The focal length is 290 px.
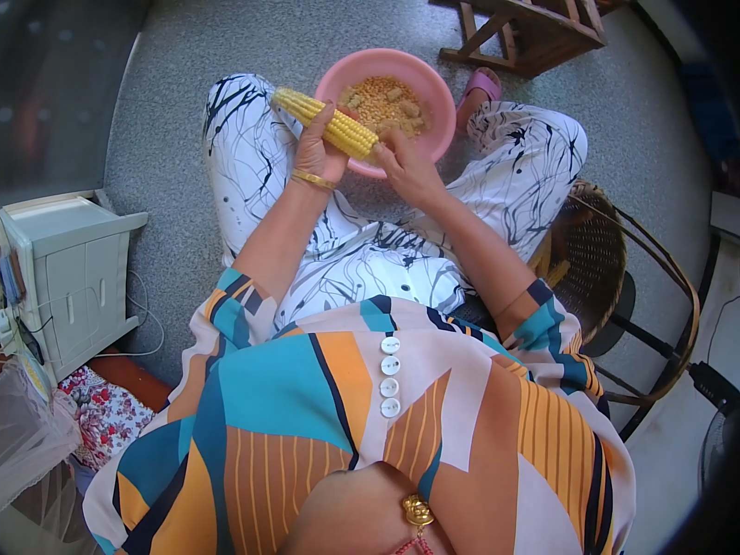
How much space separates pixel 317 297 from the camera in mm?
290

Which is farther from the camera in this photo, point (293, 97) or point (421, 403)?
point (293, 97)

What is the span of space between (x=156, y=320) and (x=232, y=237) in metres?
0.823

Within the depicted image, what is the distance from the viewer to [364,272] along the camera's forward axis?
0.299m

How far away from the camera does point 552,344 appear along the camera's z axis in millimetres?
255

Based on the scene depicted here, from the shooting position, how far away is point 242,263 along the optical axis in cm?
29.4

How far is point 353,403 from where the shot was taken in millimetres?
166

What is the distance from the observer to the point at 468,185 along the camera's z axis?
0.368 m

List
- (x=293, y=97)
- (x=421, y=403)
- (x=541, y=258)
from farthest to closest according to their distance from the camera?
(x=541, y=258) > (x=293, y=97) > (x=421, y=403)

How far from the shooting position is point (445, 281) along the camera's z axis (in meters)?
0.317

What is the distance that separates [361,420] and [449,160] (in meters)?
0.708

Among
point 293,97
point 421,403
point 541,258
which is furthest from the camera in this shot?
point 541,258

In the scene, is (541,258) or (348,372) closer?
(348,372)

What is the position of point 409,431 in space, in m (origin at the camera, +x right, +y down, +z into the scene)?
(0.026, 0.091, 0.152)

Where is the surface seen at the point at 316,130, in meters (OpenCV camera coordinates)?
(-0.058, -0.174, 0.301)

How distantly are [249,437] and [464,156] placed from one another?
0.774 metres

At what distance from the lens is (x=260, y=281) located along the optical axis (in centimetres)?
29.1

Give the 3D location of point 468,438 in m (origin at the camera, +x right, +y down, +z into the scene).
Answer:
(0.068, 0.104, 0.158)

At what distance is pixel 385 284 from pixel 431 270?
5.9cm

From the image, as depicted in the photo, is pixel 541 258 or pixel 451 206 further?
pixel 541 258

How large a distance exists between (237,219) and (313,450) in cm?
27.4

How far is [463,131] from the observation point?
0.657 meters

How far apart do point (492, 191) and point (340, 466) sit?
35.2 cm
